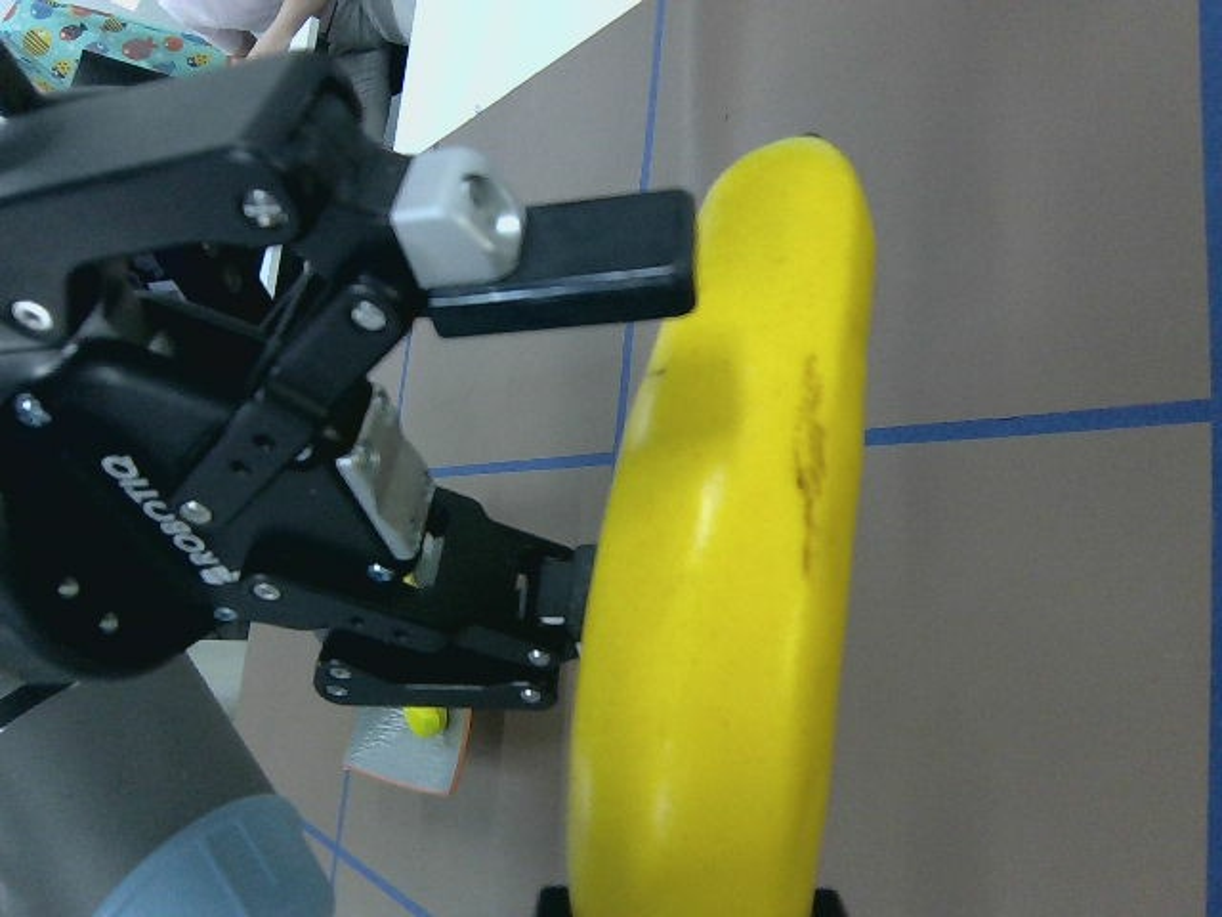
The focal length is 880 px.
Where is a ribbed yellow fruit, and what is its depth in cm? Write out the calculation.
Location: (718, 593)
Endpoints: (606, 518), (851, 543)
Size in pixels = √((851 − 606)² + (543 − 518)²) = 246 px
Physical size ≈ 3.7 cm
Distance from the camera = focal length × physical size / size in pixels = 880 × 3.7 / 246 = 13.2 cm
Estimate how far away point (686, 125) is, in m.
0.67
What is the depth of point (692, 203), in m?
0.13
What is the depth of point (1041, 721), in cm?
40.0
